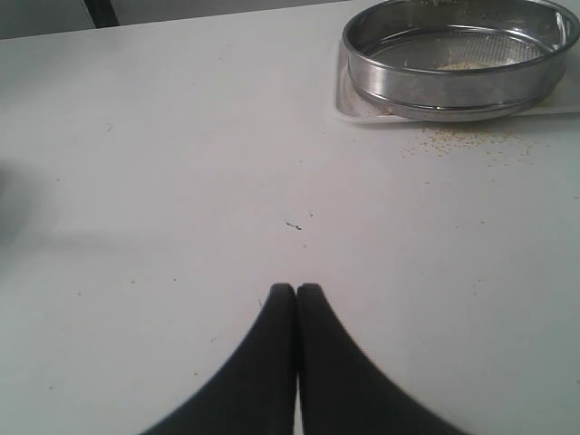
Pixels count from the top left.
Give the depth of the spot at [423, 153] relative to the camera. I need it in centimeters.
From the viewpoint of this photo, the spot at [423, 153] is 37 centimeters away.
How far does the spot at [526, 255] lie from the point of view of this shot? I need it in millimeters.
Along the camera's viewing axis, the spot at [526, 255] is 281 millimeters out.
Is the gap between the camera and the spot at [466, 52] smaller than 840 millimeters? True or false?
True.
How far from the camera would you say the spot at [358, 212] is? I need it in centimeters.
The spot at [358, 212] appears at a camera distance of 33 centimeters.
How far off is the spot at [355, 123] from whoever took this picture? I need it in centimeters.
The camera sees the spot at [355, 123] at a depth of 42 centimeters.
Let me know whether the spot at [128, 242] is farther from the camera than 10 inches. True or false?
True.
